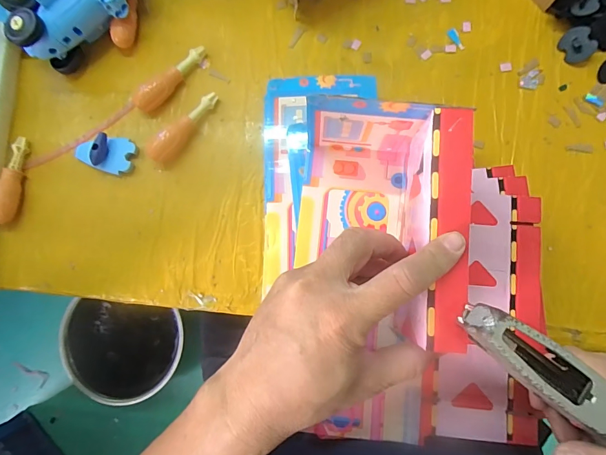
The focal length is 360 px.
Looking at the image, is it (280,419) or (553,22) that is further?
(553,22)

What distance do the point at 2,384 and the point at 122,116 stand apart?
3.638 ft

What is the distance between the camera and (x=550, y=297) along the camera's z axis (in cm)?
35.0

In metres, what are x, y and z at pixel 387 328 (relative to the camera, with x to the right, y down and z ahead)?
(0.071, 0.084, 0.302)

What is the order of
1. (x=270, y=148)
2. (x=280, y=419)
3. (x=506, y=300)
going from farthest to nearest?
1. (x=270, y=148)
2. (x=506, y=300)
3. (x=280, y=419)

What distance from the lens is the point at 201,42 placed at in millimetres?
411

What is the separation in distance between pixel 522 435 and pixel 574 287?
0.495 feet

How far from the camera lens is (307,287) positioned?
0.675 ft

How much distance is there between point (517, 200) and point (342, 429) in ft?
0.793

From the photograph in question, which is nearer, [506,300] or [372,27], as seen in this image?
[506,300]

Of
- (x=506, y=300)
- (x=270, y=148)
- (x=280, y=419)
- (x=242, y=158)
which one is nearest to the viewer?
(x=280, y=419)

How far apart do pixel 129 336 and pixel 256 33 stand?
0.913m

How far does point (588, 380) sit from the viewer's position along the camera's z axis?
0.185 m

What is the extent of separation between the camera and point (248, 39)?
40.8 cm

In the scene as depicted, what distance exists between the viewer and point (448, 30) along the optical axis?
1.273 ft

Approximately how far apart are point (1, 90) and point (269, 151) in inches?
12.57

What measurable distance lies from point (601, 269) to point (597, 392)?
0.710ft

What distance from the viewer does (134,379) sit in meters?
1.003

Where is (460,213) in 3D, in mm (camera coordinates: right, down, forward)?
(97, -9, 222)

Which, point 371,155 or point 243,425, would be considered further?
point 371,155

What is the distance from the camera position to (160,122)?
398mm

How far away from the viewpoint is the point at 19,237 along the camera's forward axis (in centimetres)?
39.8

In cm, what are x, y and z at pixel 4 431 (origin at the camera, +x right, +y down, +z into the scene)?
(-81.2, 55.5, 98.3)
